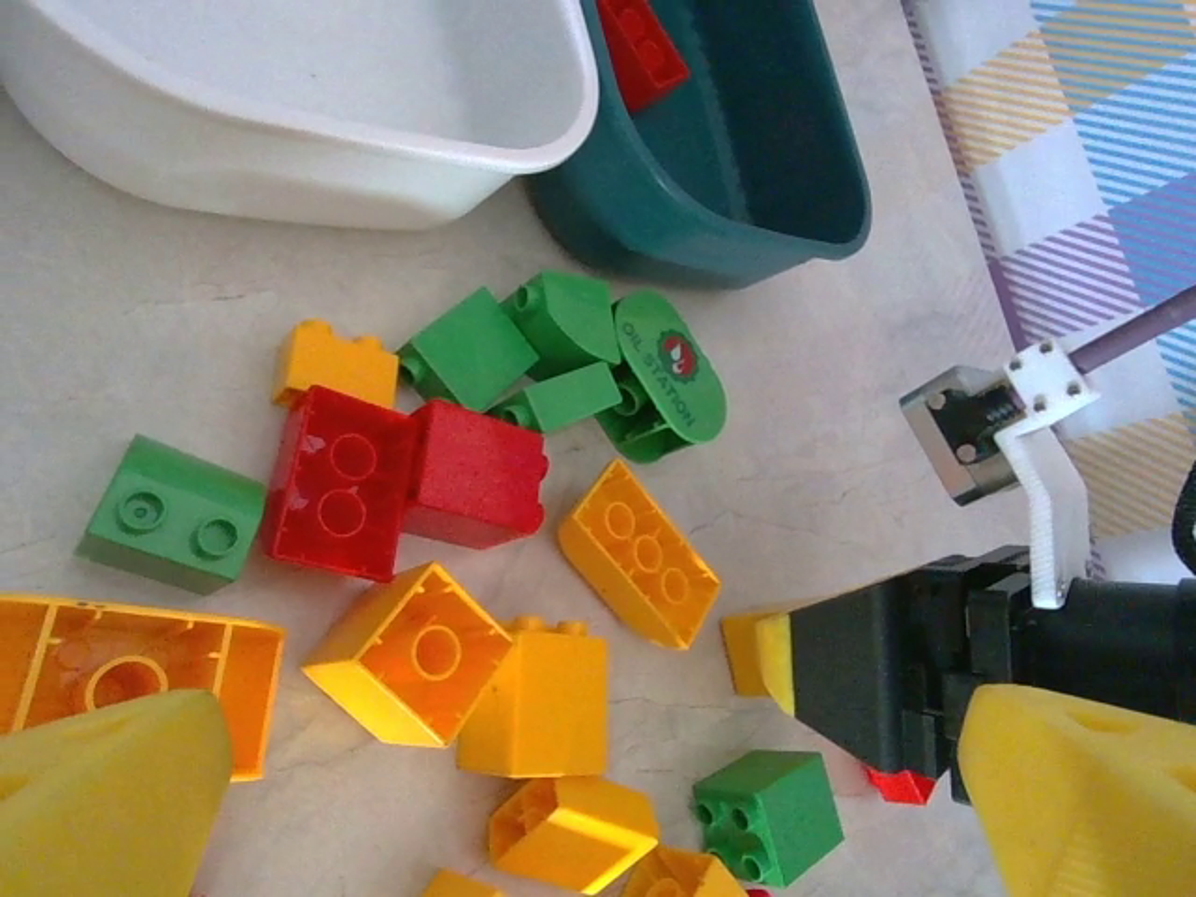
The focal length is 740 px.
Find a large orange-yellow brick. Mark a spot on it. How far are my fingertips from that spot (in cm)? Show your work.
Where the fingertips would meet: pixel (593, 728), depth ≈ 9.3 cm
Large orange-yellow brick: pixel (570, 832), depth ≈ 20.0 cm
Ahead = object depth - fingertip depth = 20.0 - 9.3 = 10.7 cm
Right of the fingertips ≈ -0.5 cm
Down from the fingertips ≈ 7.0 cm
Distance = √(ahead² + right² + down²) = √(10.7² + (-0.5)² + 7.0²) = 12.8 cm
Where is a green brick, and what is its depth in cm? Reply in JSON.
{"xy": [176, 518], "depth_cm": 16.1}
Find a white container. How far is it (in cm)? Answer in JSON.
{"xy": [387, 98], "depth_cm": 26.1}
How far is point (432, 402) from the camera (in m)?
0.21
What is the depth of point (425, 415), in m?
0.21
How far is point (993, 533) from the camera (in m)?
0.48
